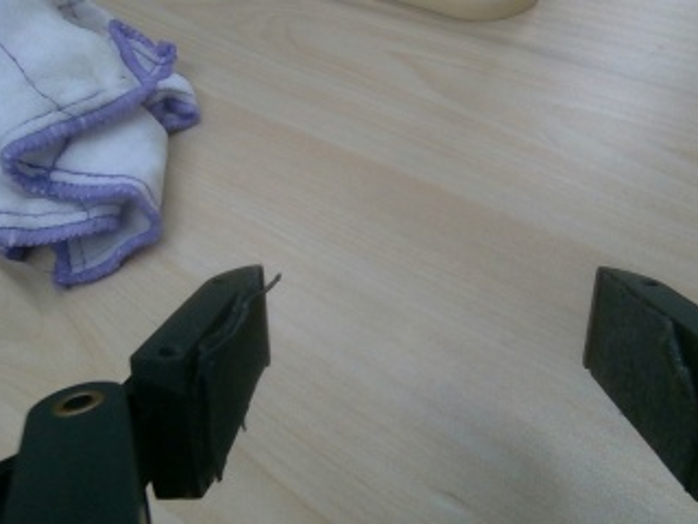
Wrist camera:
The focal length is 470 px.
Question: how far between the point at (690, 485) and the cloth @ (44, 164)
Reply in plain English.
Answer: They're about 205 mm apart.

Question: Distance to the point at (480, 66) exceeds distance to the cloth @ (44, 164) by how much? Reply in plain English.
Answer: Looks like 47 mm.

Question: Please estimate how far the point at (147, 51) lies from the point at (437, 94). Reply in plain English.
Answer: Approximately 130 mm.

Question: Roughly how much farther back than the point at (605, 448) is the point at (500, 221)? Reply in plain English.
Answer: Just about 48 mm.

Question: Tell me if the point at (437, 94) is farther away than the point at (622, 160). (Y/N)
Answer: Y

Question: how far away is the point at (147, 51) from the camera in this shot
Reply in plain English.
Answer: Around 215 mm.

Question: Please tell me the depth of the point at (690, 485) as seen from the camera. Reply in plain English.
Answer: Around 68 mm.

